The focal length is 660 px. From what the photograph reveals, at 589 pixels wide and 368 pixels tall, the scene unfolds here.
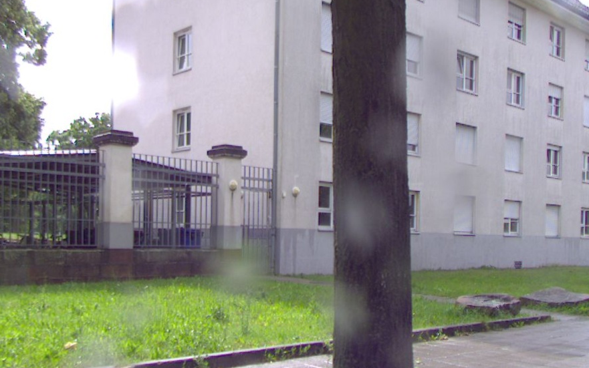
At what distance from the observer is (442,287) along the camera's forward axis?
53.2 feet

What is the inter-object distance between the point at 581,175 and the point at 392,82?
33.3 m

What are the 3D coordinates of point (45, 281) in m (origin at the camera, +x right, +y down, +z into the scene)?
(-5.56, 2.08, 14.36)

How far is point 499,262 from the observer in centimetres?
2789

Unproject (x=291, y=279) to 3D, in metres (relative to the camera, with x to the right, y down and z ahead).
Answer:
(-0.09, 2.47, 17.66)

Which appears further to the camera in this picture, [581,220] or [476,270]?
[581,220]

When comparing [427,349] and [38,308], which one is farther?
[38,308]

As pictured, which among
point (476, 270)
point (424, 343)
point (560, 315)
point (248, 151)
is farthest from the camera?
point (476, 270)

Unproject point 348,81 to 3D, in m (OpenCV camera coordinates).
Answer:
(0.24, -0.44, 3.08)

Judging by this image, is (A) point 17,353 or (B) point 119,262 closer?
(A) point 17,353

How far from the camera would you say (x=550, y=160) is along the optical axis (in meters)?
31.3

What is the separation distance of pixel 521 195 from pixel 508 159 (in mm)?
1684

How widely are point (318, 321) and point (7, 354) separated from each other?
452 cm

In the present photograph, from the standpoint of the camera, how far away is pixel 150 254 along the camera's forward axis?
1631 cm

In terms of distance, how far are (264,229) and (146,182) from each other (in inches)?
148

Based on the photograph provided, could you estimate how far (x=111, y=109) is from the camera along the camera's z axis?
2724 cm

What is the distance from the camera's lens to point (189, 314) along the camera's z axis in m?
9.26

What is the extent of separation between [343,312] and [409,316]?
1053 mm

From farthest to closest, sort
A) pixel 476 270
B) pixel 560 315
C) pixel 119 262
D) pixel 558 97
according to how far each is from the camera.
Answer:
pixel 558 97, pixel 476 270, pixel 119 262, pixel 560 315

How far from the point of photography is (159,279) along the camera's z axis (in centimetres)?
1591

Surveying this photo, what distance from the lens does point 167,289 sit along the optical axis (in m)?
13.5

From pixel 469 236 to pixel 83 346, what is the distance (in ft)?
70.8

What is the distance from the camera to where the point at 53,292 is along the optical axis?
1245cm
